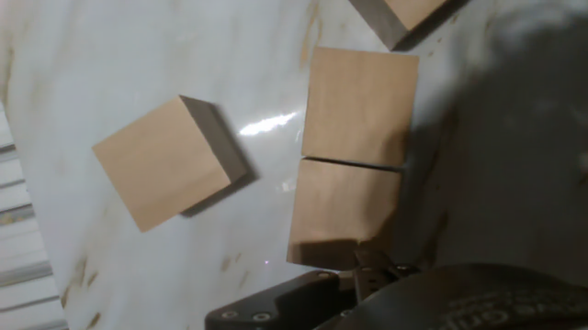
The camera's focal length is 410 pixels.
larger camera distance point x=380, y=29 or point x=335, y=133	point x=380, y=29
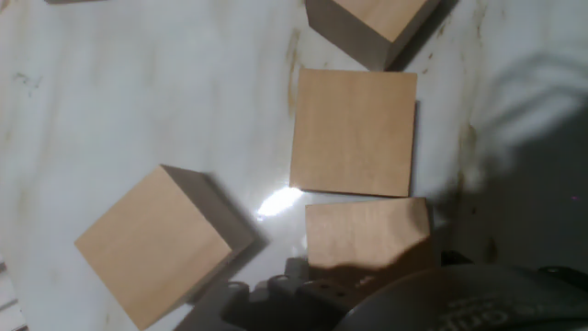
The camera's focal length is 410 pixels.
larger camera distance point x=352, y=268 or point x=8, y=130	point x=8, y=130
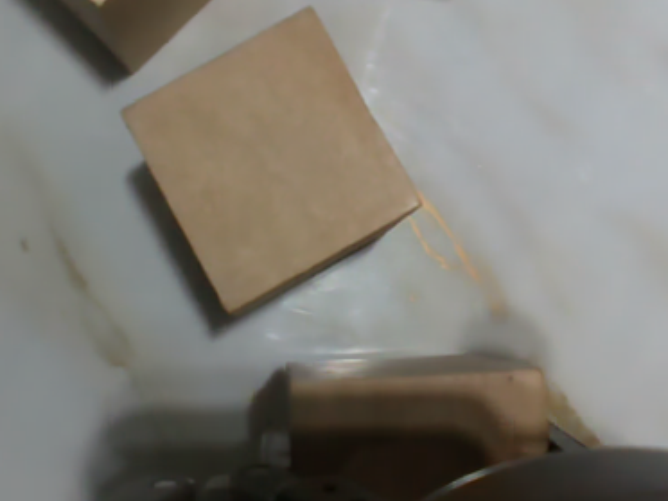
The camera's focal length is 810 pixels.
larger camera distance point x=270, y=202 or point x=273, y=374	point x=273, y=374
